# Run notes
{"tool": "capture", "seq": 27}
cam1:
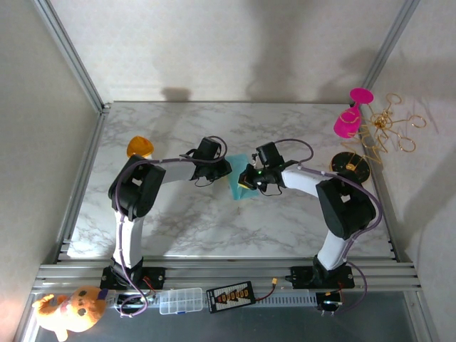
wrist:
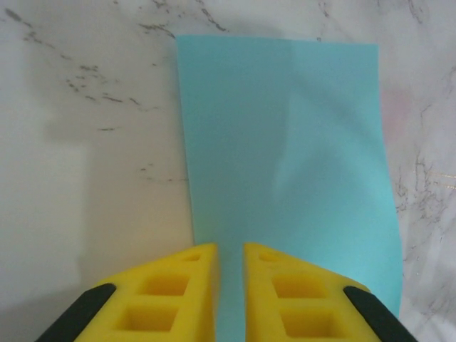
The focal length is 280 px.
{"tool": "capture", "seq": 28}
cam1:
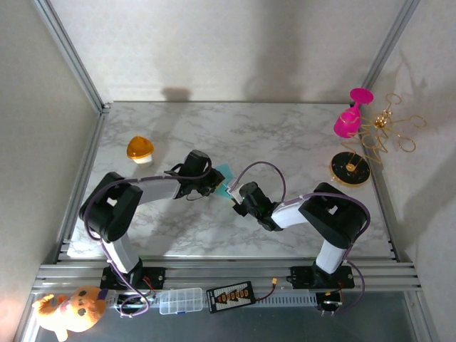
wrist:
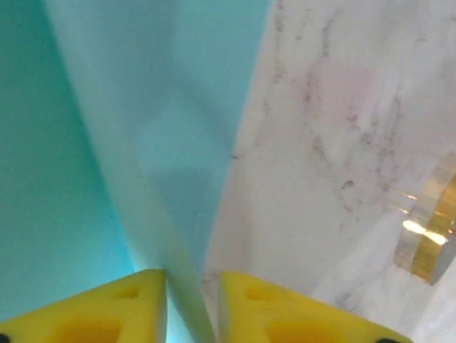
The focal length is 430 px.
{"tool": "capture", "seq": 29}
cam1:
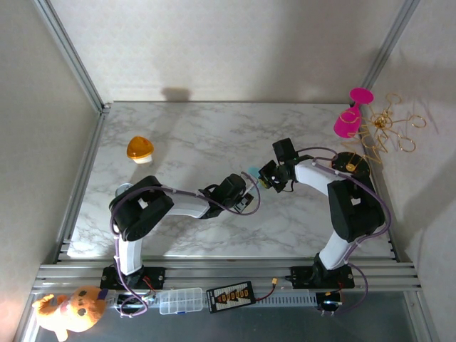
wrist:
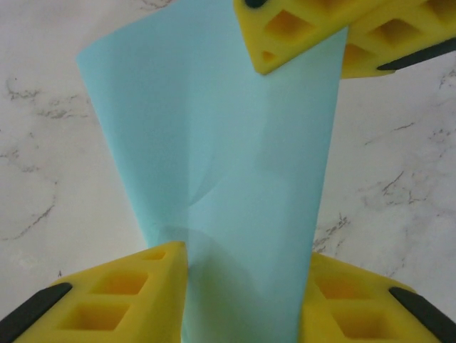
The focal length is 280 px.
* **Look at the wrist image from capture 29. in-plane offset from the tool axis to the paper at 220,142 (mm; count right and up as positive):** (-4, 29)
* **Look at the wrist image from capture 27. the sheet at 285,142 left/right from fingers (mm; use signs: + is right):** 20
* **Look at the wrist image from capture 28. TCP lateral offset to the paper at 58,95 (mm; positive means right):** -31
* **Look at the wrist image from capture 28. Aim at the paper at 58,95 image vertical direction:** up
